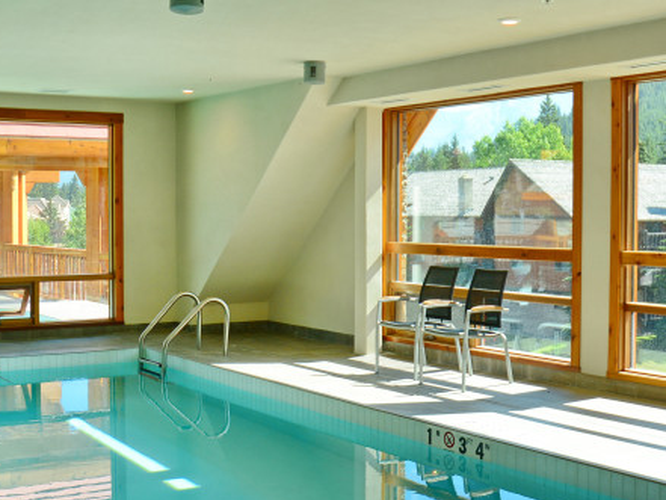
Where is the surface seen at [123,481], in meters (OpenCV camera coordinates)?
(-1.28, 1.40, 5.61)

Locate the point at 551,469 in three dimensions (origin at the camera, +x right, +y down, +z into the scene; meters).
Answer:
(1.22, 1.22, 5.31)

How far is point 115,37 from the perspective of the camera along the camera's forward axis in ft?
20.9

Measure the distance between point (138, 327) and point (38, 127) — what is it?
2541 mm

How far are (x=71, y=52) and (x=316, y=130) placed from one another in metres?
2.63

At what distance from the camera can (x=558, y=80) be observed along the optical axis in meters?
7.20

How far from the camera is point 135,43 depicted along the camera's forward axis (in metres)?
6.64

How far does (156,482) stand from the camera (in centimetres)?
558

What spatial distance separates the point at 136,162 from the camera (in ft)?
35.1

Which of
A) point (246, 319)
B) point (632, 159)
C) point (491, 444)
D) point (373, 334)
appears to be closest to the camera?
point (491, 444)

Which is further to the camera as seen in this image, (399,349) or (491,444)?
(399,349)

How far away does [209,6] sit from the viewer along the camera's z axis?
5.43 meters

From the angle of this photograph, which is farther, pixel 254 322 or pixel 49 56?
pixel 254 322

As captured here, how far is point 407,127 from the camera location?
9014 mm

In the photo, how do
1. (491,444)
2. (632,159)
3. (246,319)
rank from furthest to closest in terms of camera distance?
(246,319), (632,159), (491,444)

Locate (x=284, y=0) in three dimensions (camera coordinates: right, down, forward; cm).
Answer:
(-28, -142, 530)

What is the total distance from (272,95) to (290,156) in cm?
61

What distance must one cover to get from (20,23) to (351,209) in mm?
4393

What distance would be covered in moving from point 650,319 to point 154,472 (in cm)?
369

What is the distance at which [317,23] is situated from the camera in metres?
6.01

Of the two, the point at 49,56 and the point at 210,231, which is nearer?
the point at 49,56

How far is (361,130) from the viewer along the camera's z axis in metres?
8.84

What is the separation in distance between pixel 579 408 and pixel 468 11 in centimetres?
280
